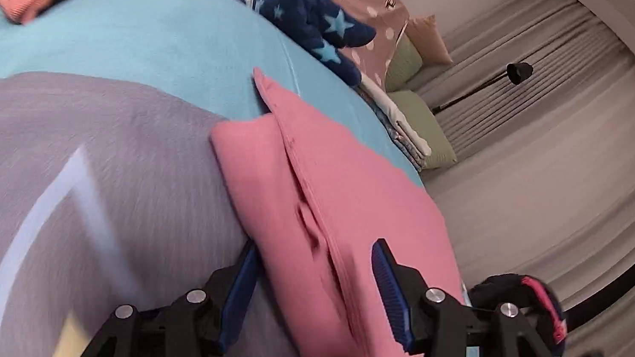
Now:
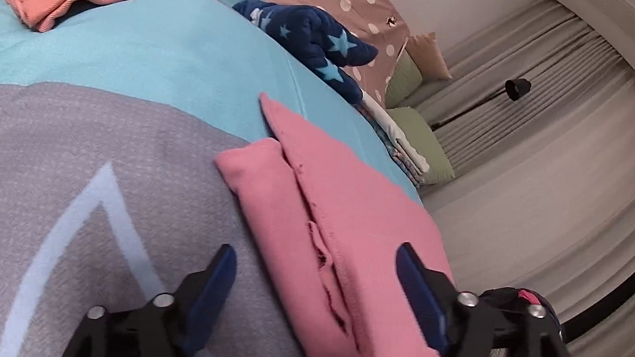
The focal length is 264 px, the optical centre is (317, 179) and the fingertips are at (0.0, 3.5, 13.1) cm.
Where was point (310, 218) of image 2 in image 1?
[302, 198]
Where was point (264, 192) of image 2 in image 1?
[253, 170]
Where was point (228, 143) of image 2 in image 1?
[211, 123]
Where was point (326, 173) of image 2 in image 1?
[322, 154]
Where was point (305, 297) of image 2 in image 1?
[299, 288]
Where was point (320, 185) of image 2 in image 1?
[315, 168]
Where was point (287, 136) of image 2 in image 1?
[279, 113]
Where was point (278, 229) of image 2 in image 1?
[267, 210]
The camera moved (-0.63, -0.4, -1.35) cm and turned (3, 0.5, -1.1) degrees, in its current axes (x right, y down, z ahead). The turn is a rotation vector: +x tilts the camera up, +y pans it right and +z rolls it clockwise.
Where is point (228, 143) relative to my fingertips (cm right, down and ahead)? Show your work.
Same point in image 1: (211, 123)
Lens distortion: too large to triangulate
Estimated depth ≈ 15.5 cm
Right of the camera ≈ -5.5 cm
Down from the camera ≈ -2.3 cm
Offset = (right, down, depth) − fingertips = (-5.5, -2.3, 15.5) − (0.0, 3.5, 13.1) = (-5.5, -5.8, 2.4) cm
Would closing now pinch that exact spot? no
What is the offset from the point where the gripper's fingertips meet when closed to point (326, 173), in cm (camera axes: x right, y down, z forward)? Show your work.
Same point in image 1: (322, 154)
Lens distortion: small
Without the rotation = (322, 154) rotated by (-3, -0.5, 1.1) degrees = (320, 168)
Disparity in x = 320 − 326 = -6 px, too small to triangulate
Estimated depth ≈ 21.2 cm
Right of the camera = (x − centre x) × depth / focal length = (326 − 317) × 21.2 / 264 = 0.7 cm
Down from the camera = (y − centre y) × depth / focal length = (173 − 179) × 21.2 / 264 = -0.5 cm
Offset = (right, down, depth) − fingertips = (0.7, -0.5, 21.2) − (0.0, 3.5, 13.1) = (0.7, -4.0, 8.1) cm
Would closing now pinch that exact spot? no
